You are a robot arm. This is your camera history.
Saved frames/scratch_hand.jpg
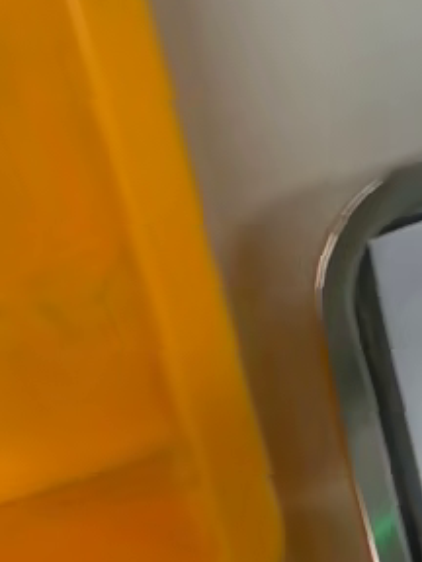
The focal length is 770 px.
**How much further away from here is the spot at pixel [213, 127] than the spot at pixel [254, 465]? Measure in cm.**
4.8cm.

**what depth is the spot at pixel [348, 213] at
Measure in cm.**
21.8cm.

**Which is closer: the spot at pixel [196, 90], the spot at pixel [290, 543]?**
The spot at pixel [196, 90].

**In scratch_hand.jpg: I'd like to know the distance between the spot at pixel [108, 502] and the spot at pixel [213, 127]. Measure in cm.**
12.2cm.

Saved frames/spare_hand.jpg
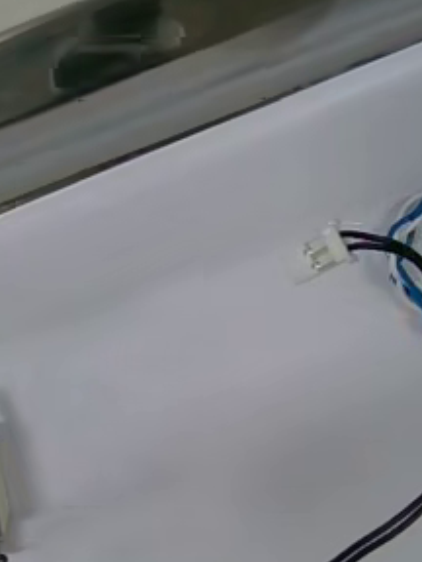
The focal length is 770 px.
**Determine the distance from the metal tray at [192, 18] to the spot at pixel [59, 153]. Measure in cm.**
3.1cm.

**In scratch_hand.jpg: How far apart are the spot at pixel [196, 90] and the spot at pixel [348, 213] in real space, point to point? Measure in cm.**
5.9cm.

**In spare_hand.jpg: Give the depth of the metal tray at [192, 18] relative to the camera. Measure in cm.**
10.9cm.

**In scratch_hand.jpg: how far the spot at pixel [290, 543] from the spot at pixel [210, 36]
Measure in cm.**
17.5cm.

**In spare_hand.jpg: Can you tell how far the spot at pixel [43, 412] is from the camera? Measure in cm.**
14.8cm.

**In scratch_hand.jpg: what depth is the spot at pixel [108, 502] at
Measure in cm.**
24.2cm.

